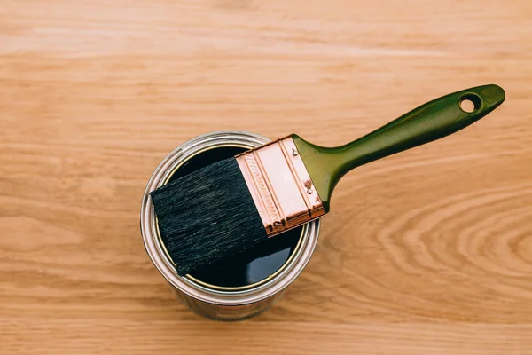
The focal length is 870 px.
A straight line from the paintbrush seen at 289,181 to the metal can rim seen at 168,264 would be 89 millimetres long.
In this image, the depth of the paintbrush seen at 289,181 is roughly 527 millimetres.
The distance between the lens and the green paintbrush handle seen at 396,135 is 522 millimetres.
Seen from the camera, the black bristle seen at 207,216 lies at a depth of 528 millimetres.
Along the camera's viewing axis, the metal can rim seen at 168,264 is 532 millimetres out.
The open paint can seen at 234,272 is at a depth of 543 millimetres.
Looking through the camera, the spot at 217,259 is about 524 millimetres away.
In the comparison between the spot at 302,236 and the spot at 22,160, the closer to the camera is the spot at 302,236.
